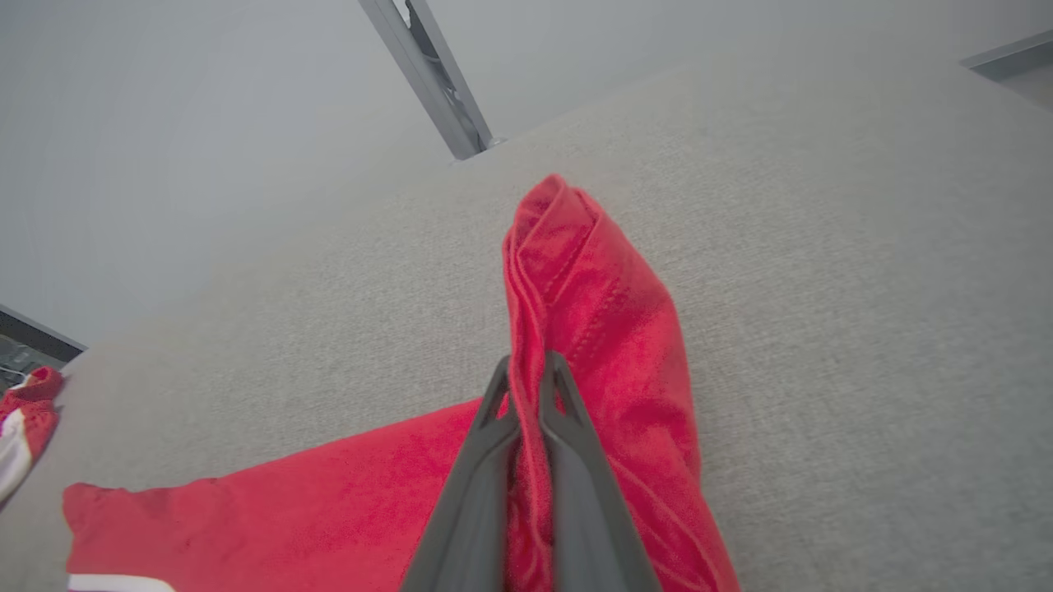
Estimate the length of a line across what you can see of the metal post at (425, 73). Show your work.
True size ≈ 7.4 cm
Edges: (409, 84), (454, 56)
Size in pixels = √((454 - 409)² + (84 - 56)²) = 53 px
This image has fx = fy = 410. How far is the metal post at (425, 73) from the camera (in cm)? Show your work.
Distance = focal length × true size / size in pixels = 410 × 7.4 / 53 = 57.2 cm
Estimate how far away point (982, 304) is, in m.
0.143
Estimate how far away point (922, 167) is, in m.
0.185
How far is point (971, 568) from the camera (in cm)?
10.9
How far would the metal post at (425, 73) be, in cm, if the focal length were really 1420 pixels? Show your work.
Distance = focal length × true size / size in pixels = 1420 × 7.4 / 53 = 198.3 cm
